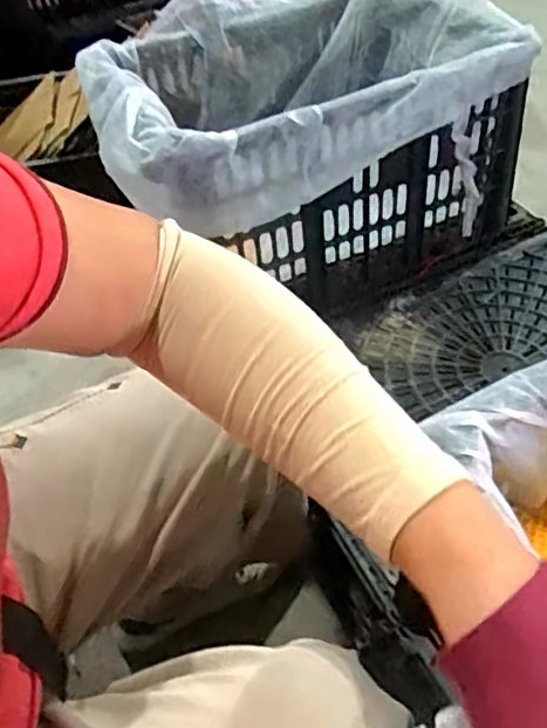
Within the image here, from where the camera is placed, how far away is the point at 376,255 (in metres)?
0.963

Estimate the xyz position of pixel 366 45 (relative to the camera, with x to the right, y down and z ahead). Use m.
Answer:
(0.152, -0.524, 1.074)

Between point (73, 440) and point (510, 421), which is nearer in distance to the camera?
point (510, 421)

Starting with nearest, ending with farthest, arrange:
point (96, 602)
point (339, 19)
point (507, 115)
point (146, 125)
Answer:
1. point (96, 602)
2. point (146, 125)
3. point (507, 115)
4. point (339, 19)

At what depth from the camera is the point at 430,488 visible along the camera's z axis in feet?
0.842

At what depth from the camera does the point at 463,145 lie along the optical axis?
0.857 m

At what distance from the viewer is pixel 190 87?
0.989 m

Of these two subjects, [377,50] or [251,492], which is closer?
[251,492]

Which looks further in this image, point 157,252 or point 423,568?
point 157,252

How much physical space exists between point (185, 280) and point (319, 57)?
2.830ft

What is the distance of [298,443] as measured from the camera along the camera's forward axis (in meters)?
0.291

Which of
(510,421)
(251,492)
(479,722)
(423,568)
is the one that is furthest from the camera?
(251,492)

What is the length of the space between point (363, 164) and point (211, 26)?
0.361 meters

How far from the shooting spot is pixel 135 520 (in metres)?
0.530

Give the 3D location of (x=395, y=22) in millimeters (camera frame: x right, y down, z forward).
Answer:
(192, -539, 1031)

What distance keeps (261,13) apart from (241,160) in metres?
0.412

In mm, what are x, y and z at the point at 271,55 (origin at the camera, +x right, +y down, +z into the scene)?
(-4, -481, 1026)

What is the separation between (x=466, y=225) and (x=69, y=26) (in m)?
1.529

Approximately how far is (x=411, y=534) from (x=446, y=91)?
66.5 centimetres

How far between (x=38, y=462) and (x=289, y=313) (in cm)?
30.6

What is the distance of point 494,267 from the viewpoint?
0.964 metres

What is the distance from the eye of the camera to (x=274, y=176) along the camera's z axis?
0.768 meters

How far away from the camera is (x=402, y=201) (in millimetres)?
905
